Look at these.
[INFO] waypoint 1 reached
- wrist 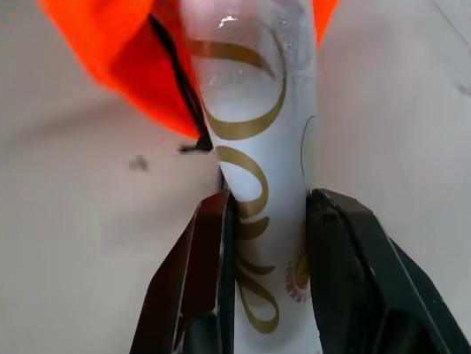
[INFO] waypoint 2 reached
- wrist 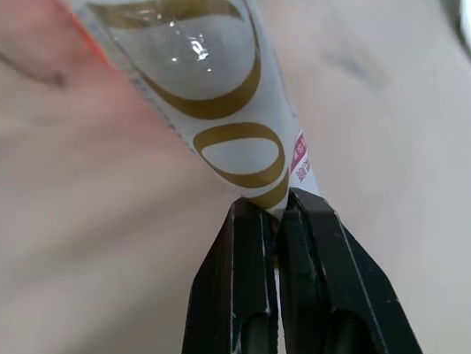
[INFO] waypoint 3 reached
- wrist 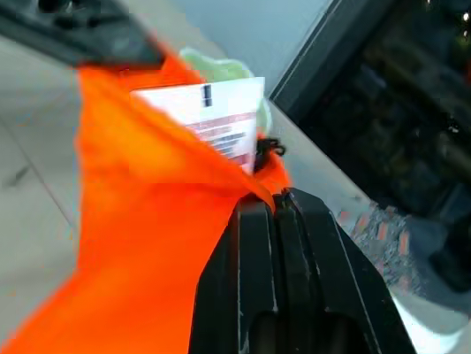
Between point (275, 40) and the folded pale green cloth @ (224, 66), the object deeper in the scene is point (275, 40).
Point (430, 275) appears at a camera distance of 34 cm.
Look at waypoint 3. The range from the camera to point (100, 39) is 11 cm.
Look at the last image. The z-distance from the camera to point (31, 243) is 26 cm.
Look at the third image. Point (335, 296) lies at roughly 6 cm from the camera.
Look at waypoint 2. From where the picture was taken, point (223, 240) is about 7 cm away.
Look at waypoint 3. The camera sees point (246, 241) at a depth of 7 cm.
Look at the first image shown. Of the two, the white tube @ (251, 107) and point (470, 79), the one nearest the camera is the white tube @ (251, 107).
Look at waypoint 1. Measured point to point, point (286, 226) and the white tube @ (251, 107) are 3 cm apart.
